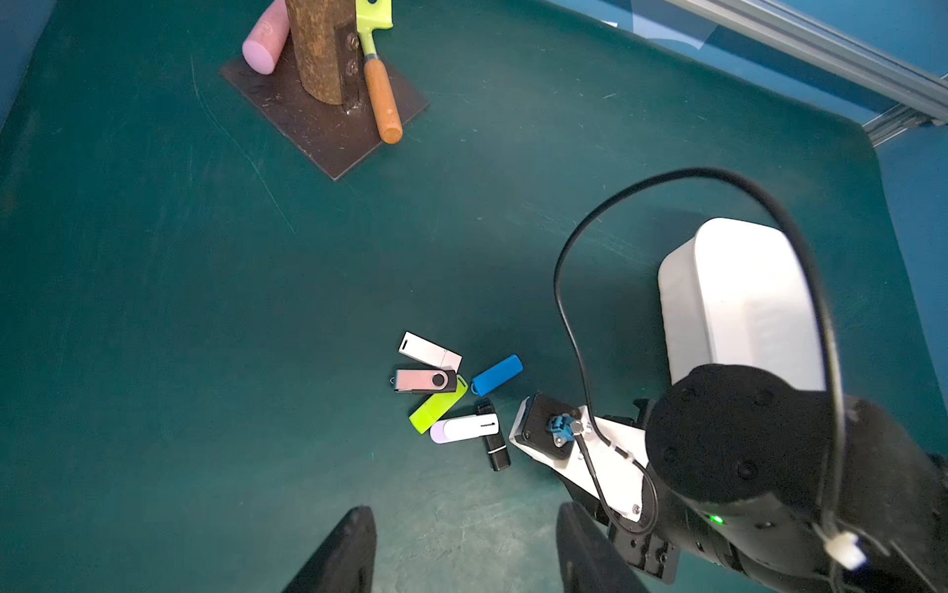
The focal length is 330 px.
In the pointing direction, the distance still to close between the jaws and the pink cylinder is 11.6 inches.
Distance from the fingertips to the blue drive: 8.6 inches.
Before approaching the pink cylinder, the arm must first move 7.0 inches to the left and 6.0 inches up.
